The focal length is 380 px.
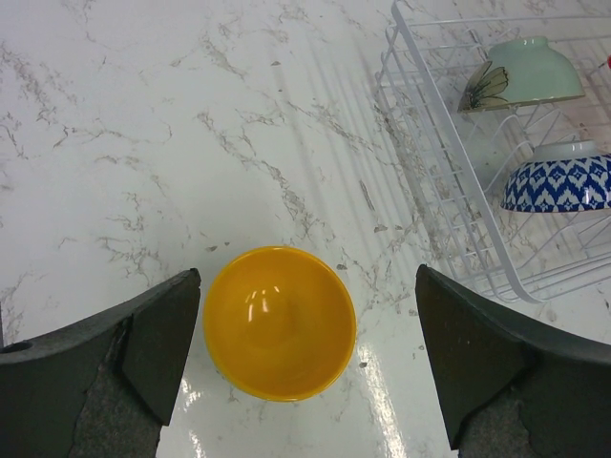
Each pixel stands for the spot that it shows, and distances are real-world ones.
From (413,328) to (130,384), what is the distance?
317mm

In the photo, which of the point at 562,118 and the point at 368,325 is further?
the point at 562,118

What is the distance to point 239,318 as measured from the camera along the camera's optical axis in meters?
0.288

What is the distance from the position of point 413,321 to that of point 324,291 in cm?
12.2

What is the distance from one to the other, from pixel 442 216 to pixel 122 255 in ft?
1.078

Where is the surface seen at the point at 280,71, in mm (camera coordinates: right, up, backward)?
(-36, 185, -433)

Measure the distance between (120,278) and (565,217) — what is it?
500 mm

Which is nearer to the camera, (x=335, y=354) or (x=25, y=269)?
(x=335, y=354)

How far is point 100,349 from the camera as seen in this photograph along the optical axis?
8.0cm

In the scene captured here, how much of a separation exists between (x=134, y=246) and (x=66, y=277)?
5.9 cm

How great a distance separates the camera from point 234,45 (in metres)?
0.431

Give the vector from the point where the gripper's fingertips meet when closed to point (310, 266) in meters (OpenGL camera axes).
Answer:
(0.001, -0.010, -0.149)

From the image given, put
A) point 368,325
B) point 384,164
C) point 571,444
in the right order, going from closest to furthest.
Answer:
point 571,444 → point 368,325 → point 384,164

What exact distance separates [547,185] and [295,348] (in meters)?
0.262

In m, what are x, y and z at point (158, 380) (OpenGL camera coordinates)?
(-0.045, -0.044, -0.108)

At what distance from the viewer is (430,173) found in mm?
431

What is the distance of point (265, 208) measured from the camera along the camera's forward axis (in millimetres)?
375

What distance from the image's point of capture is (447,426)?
11.7 cm

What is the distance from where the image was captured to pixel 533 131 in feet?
1.612

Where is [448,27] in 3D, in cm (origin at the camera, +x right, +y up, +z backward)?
(19.3, 28.5, -52.1)

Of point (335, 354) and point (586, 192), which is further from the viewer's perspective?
point (586, 192)

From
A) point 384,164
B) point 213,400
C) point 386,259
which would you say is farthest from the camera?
point 384,164

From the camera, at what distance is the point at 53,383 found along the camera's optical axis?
0.215ft

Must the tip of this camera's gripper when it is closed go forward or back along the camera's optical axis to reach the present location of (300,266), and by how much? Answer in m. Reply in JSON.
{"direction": "forward", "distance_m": 0.150}

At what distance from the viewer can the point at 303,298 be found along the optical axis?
30.9cm

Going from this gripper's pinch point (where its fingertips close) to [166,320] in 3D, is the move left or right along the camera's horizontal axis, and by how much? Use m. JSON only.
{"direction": "left", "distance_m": 0.043}

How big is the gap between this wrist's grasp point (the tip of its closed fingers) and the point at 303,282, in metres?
0.158
